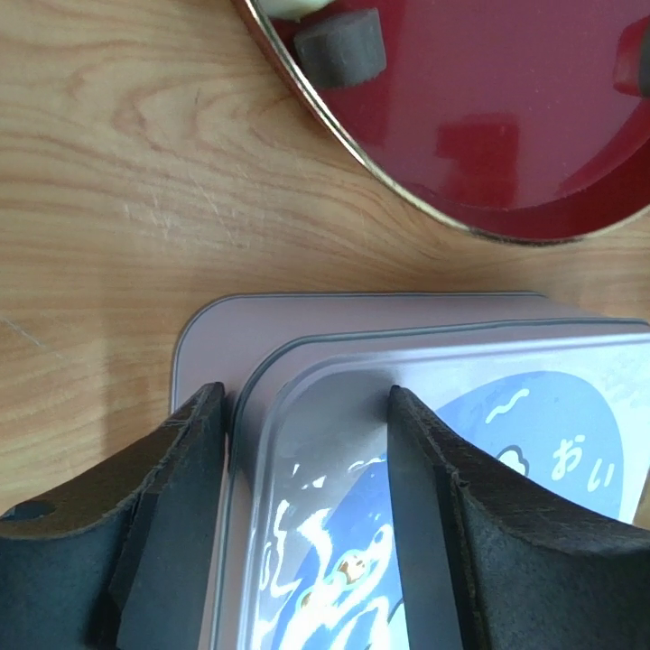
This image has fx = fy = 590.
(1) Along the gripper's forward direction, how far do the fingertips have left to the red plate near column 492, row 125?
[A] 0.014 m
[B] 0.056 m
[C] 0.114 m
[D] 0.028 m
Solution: [C] 0.114 m
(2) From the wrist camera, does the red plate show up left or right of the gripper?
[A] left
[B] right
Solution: [B] right
